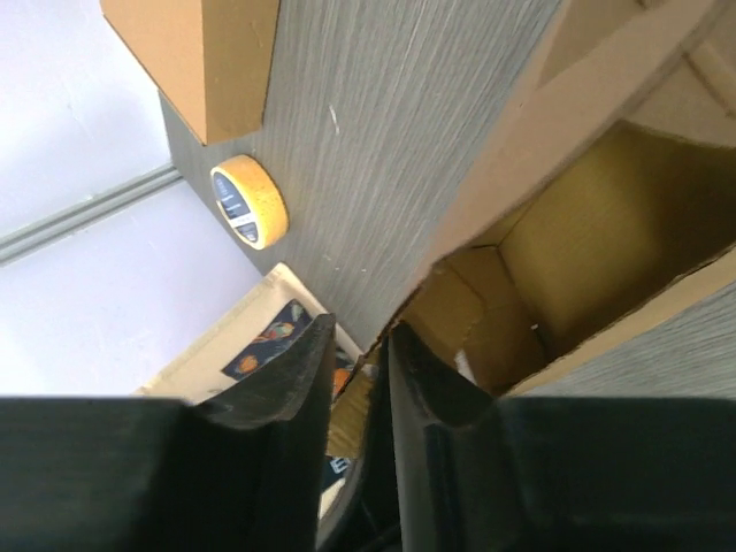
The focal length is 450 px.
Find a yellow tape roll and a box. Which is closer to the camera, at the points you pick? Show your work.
Yellow tape roll: pixel (251, 206), depth ≈ 49.4 cm
Box: pixel (205, 51), depth ≈ 32.7 cm
Comparison: 32.7 < 49.4
Closer: box
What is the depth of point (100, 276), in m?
0.73
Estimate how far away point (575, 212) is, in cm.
23.0
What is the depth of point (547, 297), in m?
0.27
